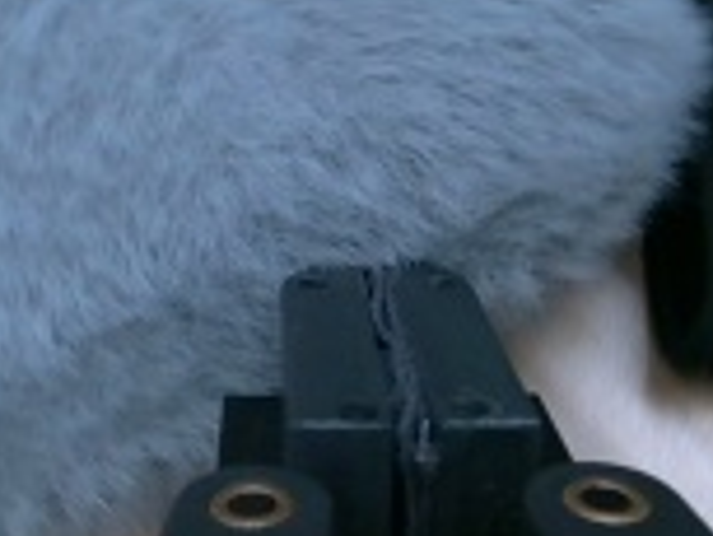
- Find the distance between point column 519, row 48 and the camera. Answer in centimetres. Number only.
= 10.0
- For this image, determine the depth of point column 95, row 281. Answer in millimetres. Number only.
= 94
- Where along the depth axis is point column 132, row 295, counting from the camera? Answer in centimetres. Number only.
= 9.3
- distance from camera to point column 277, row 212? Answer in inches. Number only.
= 3.8
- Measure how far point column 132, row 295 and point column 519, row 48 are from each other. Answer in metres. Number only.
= 0.044
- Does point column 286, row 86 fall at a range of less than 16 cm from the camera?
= yep
